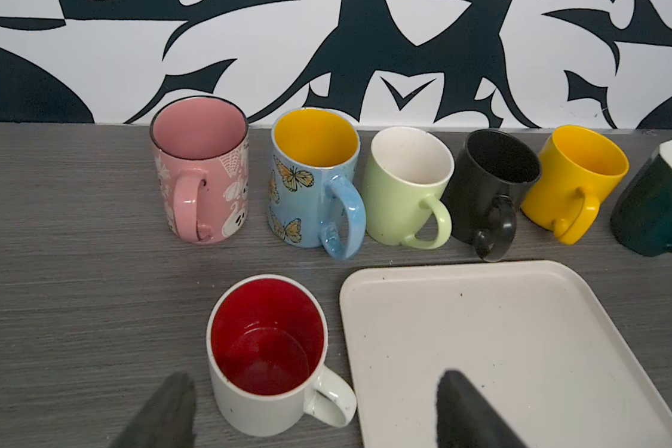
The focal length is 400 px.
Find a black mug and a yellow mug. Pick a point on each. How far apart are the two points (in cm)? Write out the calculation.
Black mug: at (478, 189), depth: about 41.7 cm
Yellow mug: at (577, 169), depth: about 42.3 cm
Difference in the image plane: about 10.9 cm
Depth difference = 42.3 - 41.7 = 0.6 cm
Distance = sqrt(difference in the image plane^2 + depth difference^2) = sqrt(10.9^2 + 0.6^2) = 10.9 cm
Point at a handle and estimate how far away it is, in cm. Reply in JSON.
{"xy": [430, 202], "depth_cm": 37.0}
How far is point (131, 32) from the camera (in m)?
0.494
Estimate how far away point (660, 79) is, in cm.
64.9
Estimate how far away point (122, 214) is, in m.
0.434
